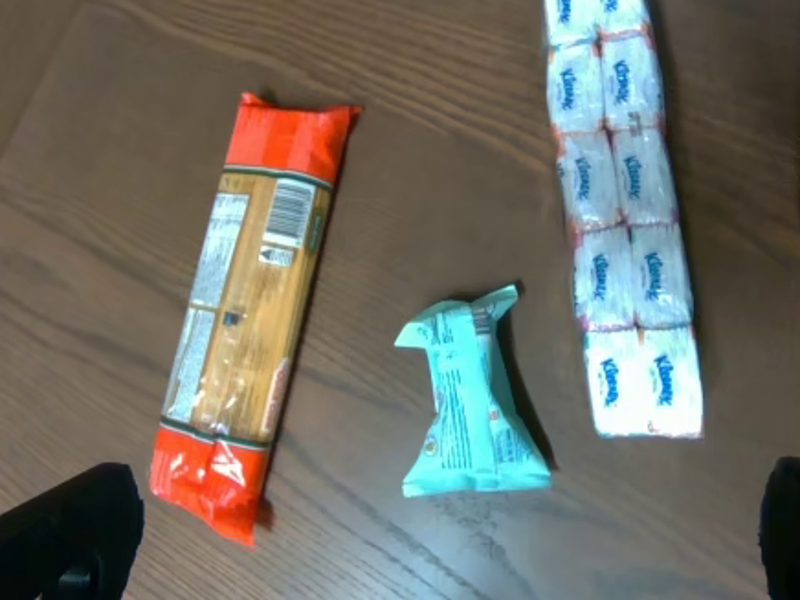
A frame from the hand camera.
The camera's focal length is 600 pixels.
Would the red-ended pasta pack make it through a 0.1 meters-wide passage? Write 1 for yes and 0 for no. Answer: 1
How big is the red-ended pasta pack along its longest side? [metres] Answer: That's around 0.279 meters.
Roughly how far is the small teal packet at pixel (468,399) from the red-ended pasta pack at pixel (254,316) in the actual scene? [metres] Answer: Estimated: 0.156 meters.
